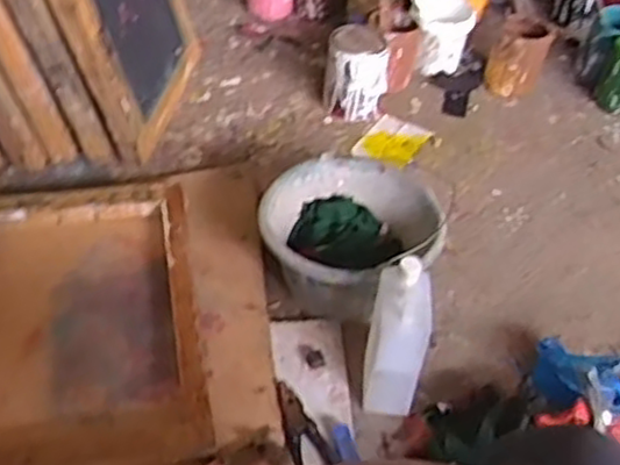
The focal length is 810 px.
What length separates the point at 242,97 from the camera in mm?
1488

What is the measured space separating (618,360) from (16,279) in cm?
80.5

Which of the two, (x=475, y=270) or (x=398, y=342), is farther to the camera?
(x=475, y=270)

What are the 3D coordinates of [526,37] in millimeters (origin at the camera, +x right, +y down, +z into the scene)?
(387, -349, 1459)

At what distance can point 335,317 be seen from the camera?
1124 millimetres

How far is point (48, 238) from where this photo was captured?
117.9 centimetres

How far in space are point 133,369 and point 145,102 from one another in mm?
473

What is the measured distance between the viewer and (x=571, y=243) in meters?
1.309

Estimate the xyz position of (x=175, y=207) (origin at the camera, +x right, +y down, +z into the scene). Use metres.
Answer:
(-0.200, -0.037, 1.200)

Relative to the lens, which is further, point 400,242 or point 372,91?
point 372,91

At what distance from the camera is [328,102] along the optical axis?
1.466m

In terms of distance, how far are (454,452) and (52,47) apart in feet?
2.590

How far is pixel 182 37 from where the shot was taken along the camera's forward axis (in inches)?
57.42

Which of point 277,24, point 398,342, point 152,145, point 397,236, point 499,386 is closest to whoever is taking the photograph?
point 398,342

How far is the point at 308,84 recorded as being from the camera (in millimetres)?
1503

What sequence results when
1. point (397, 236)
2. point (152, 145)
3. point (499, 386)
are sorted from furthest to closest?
point (152, 145) → point (397, 236) → point (499, 386)

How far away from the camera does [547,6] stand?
1775mm

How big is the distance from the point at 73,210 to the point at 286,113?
45.1 cm

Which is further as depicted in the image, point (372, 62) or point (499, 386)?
point (372, 62)

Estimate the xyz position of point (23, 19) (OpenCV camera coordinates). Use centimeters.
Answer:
(-40.4, -30.1, 113.9)

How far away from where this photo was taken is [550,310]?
3.919ft

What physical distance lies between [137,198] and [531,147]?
707 millimetres

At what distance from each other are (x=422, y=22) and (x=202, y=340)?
791 millimetres
